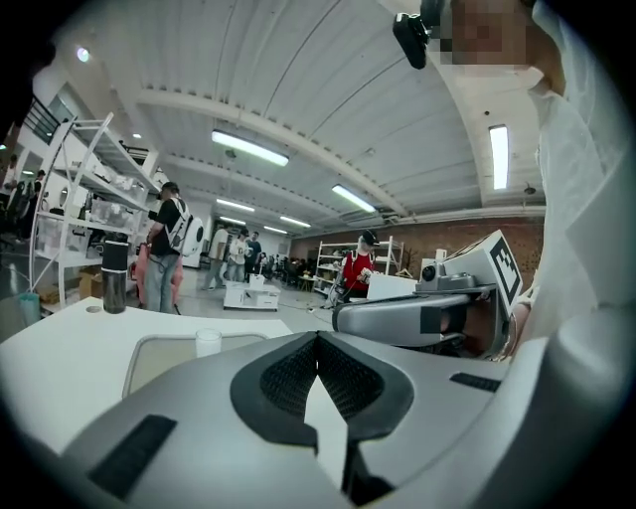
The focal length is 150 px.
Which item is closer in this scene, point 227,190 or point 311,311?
point 311,311

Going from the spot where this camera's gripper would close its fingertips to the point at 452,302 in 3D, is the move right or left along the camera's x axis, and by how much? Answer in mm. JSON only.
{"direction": "right", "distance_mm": 95}

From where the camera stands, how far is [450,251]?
2.72 meters

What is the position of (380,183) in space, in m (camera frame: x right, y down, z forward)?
(1.352, -1.536, 2.876)

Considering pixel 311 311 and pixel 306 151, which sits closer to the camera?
pixel 306 151

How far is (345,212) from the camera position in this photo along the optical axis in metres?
4.84

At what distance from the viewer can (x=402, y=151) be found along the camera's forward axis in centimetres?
188.4

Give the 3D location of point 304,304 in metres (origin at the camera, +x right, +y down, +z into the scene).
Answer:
(-0.299, 1.251, 3.723)

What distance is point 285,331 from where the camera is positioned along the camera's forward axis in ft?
1.77

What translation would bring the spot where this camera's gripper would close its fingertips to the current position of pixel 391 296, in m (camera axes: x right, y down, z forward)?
(0.624, 0.295, 1.065)

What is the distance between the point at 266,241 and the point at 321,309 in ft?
12.65

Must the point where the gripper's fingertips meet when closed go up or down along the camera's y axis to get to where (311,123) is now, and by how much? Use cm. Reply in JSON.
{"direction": "up", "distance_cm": 192.1}

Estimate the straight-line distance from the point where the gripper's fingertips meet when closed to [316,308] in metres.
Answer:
3.65

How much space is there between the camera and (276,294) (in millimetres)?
2818

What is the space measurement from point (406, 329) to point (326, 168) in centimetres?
317.6

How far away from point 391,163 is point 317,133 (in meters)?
1.34

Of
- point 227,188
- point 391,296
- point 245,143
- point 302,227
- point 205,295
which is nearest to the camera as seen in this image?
point 391,296

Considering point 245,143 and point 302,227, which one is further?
point 302,227

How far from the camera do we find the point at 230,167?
3036 millimetres

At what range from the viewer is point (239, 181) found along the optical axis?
131.12 inches

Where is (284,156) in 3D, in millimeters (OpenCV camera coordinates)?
(-491, -1546, 2073)

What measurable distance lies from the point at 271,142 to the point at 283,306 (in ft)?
10.69

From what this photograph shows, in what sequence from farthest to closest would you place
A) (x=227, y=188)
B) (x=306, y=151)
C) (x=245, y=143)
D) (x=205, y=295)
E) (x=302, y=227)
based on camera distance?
(x=302, y=227) > (x=227, y=188) > (x=205, y=295) > (x=306, y=151) > (x=245, y=143)

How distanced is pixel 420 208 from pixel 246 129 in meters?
4.24

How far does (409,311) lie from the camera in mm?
92

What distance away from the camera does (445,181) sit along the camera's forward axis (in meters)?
2.17

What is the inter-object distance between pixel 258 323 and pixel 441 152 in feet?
9.83
